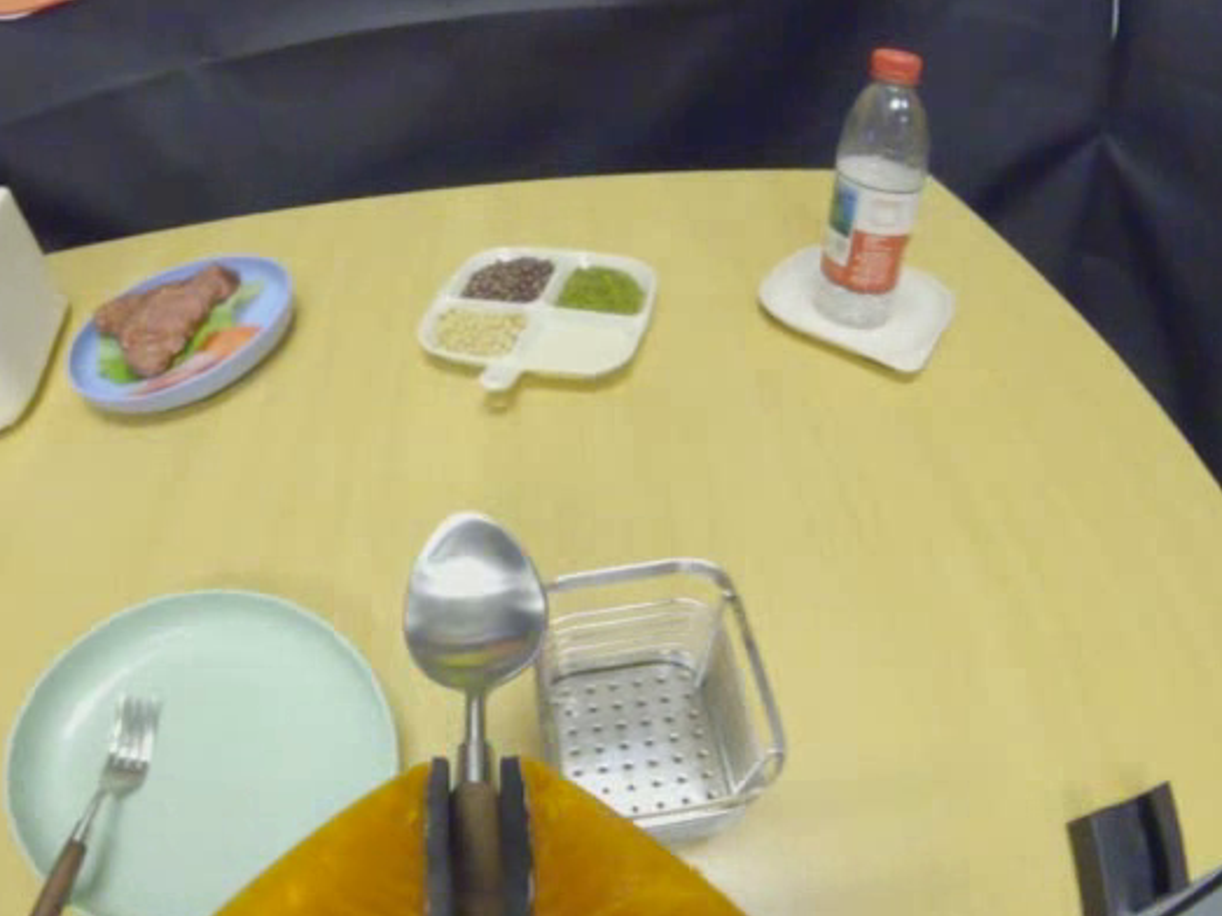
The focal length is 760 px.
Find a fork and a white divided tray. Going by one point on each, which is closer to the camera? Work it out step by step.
Fork: pixel (136, 725), depth ~ 31.3 cm
White divided tray: pixel (571, 347), depth ~ 49.6 cm
Depths: 31.3 < 49.6
Closer to the camera: fork
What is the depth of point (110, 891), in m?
0.241
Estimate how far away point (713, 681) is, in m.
0.288
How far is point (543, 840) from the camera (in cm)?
10.9
